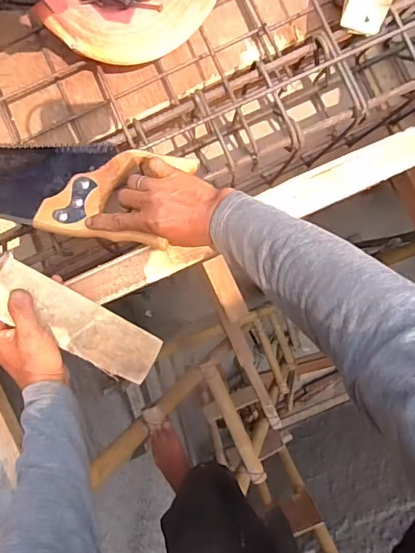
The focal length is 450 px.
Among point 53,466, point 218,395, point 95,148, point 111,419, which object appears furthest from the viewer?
point 111,419

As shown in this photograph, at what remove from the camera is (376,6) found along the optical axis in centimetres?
60.1

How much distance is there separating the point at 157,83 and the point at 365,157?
1.050ft

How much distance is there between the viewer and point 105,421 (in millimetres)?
1896

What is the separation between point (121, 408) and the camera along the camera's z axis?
2.019 meters

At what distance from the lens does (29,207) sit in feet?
1.813

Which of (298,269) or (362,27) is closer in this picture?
(298,269)

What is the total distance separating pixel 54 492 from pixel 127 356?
6.83 inches

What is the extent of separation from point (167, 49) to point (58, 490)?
53.3 cm

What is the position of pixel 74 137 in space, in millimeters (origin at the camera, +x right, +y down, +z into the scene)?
(-211, -217, 672)

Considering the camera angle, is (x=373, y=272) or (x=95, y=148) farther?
(x=95, y=148)

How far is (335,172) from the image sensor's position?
58.9cm

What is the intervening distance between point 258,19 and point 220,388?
1.309m

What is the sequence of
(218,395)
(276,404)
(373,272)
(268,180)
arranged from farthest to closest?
(276,404) > (218,395) > (268,180) > (373,272)

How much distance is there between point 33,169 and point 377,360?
459 millimetres

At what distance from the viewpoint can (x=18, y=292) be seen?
0.430 m

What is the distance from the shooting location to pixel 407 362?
288 millimetres

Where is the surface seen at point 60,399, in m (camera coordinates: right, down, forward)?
(-0.144, 0.118, 0.421)

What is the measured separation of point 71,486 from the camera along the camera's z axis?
0.387 metres

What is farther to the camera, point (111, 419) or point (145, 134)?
point (111, 419)

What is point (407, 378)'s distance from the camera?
282 millimetres

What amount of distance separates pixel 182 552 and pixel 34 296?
0.512m

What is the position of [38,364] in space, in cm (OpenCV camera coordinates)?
(-17.3, 8.9, 44.0)
